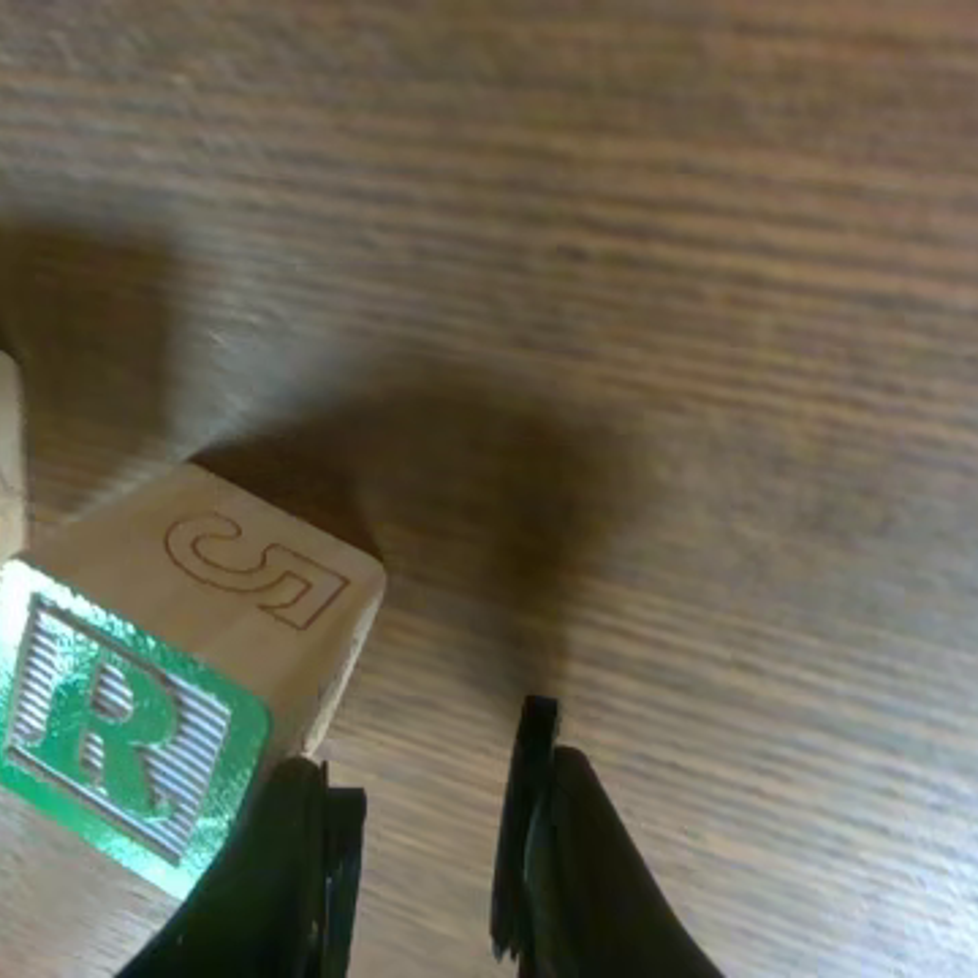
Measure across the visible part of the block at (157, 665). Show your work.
Actual size: about 4.1 cm
Opposite edges: (72, 829), (246, 494)
Apparent size = sqrt((246 - 72)^2 + (829 - 494)^2) = 377 px
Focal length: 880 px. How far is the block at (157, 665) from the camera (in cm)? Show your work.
Distance from the camera = focal length * actual size / apparent size = 880 * 4.1 / 377 = 9.6 cm
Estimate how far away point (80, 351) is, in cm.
10.9
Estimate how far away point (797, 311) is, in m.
0.079
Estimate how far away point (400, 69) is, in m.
0.084
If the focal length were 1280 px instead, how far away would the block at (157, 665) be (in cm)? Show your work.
Distance from the camera = focal length * actual size / apparent size = 1280 * 4.1 / 377 = 13.9 cm
